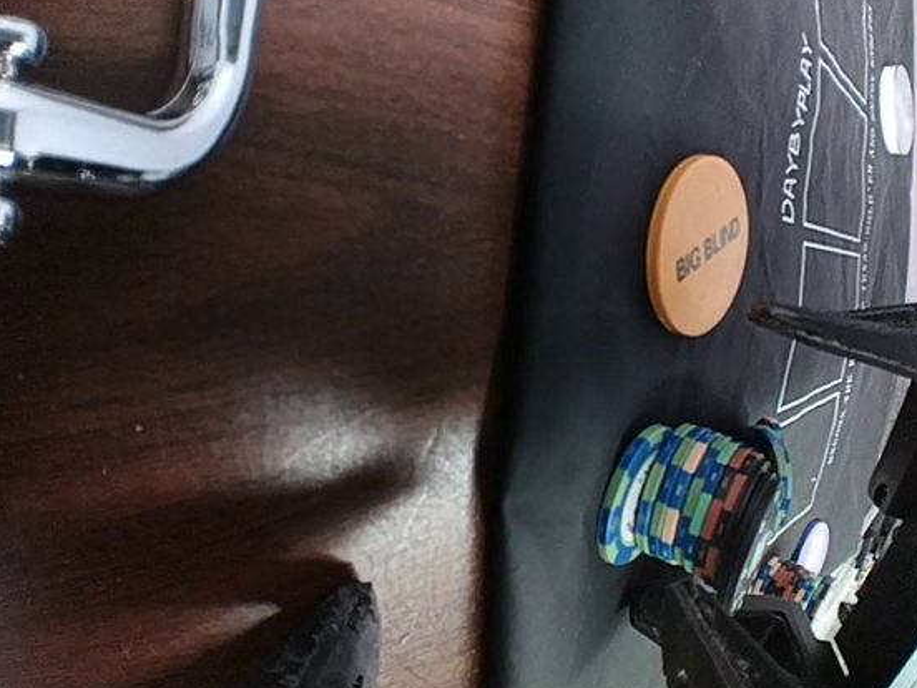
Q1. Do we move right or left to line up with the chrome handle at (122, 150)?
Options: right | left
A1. left

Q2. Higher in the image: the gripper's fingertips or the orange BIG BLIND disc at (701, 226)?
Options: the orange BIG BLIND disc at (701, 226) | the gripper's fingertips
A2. the orange BIG BLIND disc at (701, 226)

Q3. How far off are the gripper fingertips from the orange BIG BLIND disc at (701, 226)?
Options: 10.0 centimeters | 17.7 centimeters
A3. 10.0 centimeters

